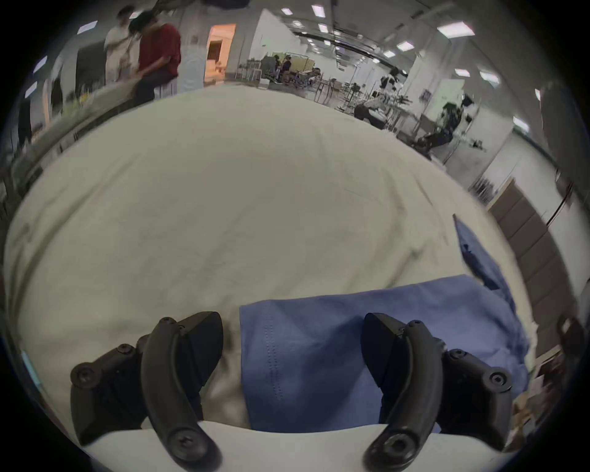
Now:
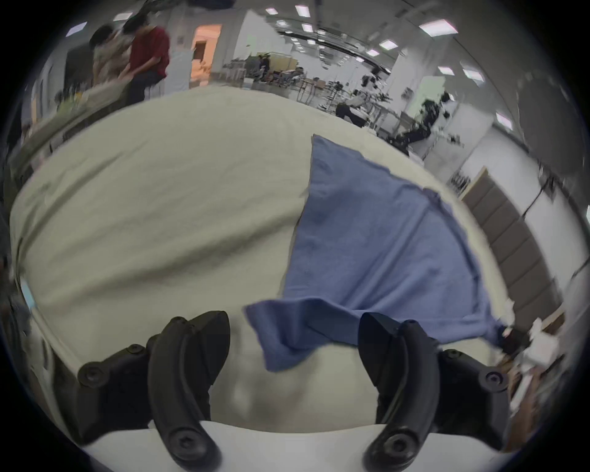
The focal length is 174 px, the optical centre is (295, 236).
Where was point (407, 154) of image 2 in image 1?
[428, 158]
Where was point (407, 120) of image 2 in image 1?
[427, 123]
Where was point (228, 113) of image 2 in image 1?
[235, 114]
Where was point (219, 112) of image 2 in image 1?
[223, 113]
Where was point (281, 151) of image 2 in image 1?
[305, 172]
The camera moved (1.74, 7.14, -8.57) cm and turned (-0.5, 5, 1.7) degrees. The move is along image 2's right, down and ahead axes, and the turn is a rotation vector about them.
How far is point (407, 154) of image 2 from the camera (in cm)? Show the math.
Same point in image 1: (428, 158)
Lens distortion: too large to triangulate
Depth ≈ 200.8 cm
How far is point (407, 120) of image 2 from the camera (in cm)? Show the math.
Same point in image 1: (427, 123)
Lens distortion: too large to triangulate
Depth ≈ 252.3 cm
